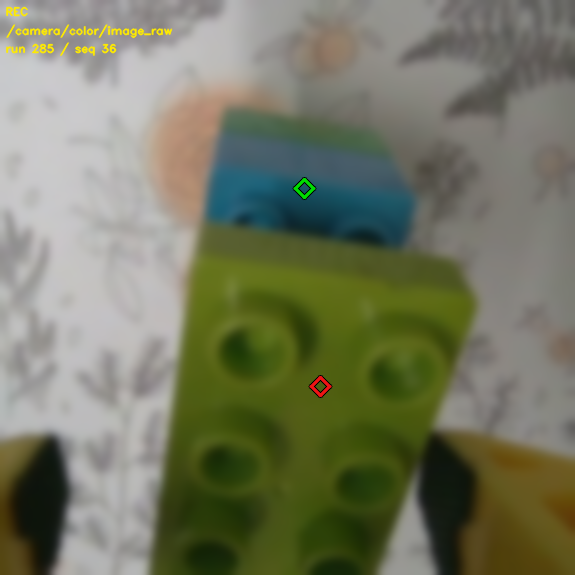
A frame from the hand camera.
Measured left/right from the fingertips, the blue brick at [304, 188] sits 1.0 centimetres to the right.
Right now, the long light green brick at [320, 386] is 1.8 centimetres from the gripper tips.
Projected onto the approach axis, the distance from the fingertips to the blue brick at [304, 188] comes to 2.9 centimetres.
